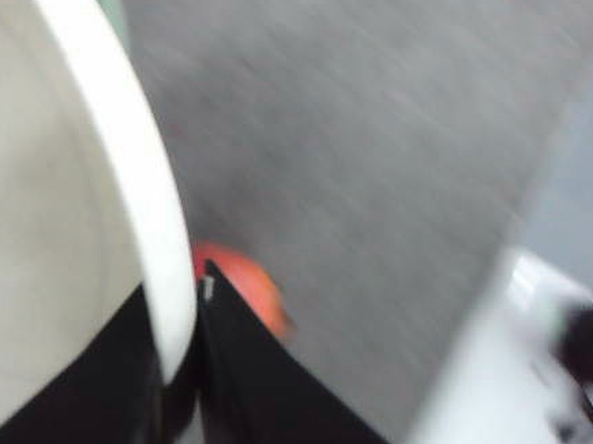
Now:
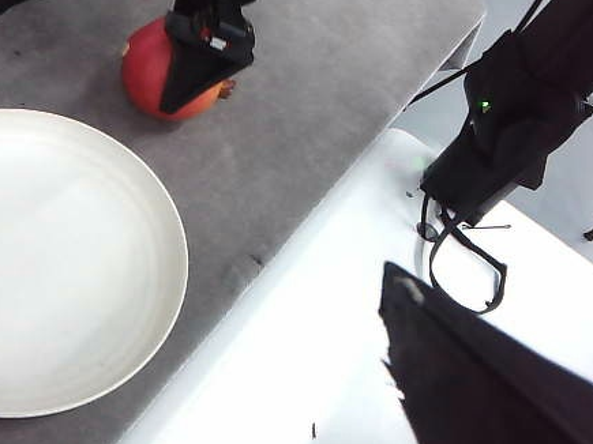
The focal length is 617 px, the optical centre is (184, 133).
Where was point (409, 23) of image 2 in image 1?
[539, 79]
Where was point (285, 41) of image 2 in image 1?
[377, 167]
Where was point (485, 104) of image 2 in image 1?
out of view
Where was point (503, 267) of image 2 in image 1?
out of view
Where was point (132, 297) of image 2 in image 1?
out of view
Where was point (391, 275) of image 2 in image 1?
on the gripper
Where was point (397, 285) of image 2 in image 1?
on the gripper
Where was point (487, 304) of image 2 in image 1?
out of view
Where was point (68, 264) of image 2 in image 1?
out of view
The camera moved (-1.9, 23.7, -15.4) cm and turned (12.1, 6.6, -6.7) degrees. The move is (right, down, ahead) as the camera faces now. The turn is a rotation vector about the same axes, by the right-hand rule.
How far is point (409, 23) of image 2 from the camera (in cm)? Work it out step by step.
In image 1: (539, 79)
Lens distortion: small
With the camera's turn undone = (539, 79) rotated by (-12.1, -6.6, 6.7) degrees = (449, 245)
Disparity in y = 245 − 23 = 222 px
Pixels from centre = 245 − 133 = 112 px
Depth = (focal length × move down − pixels from centre × move ahead) / disparity = (617 × 23.7 − 112 × (-15.4)) / 222 = (14622.9 − (-1724.8)) / 222 = 16347.7 / 222 = 73.6 cm
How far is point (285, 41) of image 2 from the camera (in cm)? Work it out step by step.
In image 1: (377, 167)
Lens distortion: small
With the camera's turn undone = (377, 167) rotated by (-12.1, -6.6, 6.7) degrees = (294, 317)
Disparity in y = 317 − 41 = 276 px
Pixels from centre = 317 − 133 = 184 px
Depth = (focal length × move down − pixels from centre × move ahead) / disparity = (617 × 23.7 − 184 × (-15.4)) / 276 = (14622.9 − (-2833.6)) / 276 = 17456.5 / 276 = 63.2 cm
